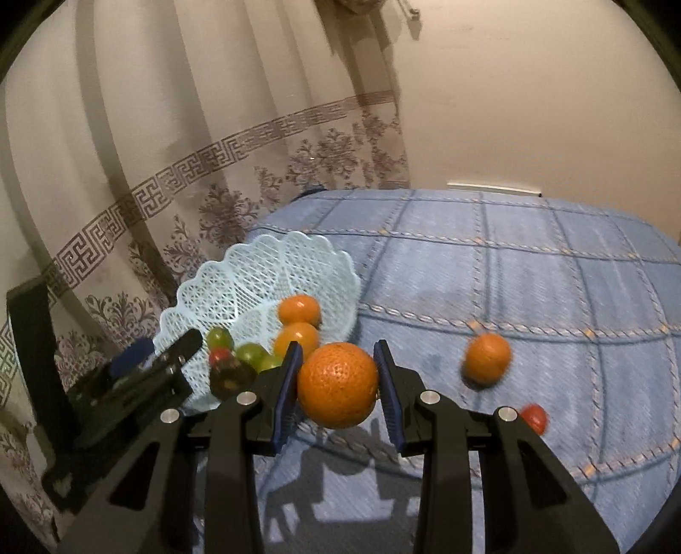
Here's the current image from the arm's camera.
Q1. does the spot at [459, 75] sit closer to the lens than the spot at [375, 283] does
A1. no

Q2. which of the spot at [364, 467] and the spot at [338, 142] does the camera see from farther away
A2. the spot at [338, 142]

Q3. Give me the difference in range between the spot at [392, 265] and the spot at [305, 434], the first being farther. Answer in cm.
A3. around 11.8 cm

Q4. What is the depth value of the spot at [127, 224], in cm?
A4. around 30.1 cm

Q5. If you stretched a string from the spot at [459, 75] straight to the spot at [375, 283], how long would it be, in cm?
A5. around 93.5 cm

